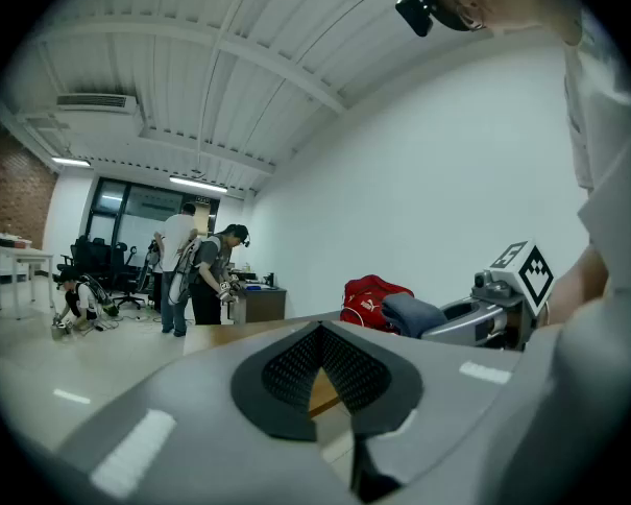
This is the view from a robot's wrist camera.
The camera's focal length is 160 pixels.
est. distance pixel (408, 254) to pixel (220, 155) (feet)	9.9
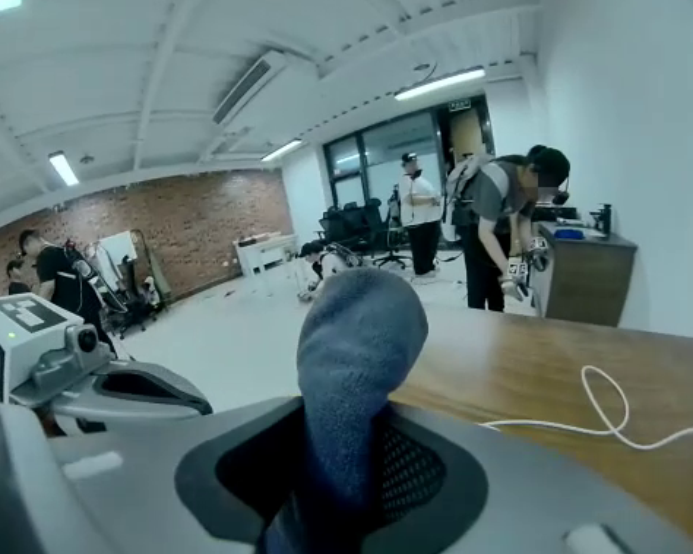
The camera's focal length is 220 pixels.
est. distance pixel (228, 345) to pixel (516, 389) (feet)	7.4
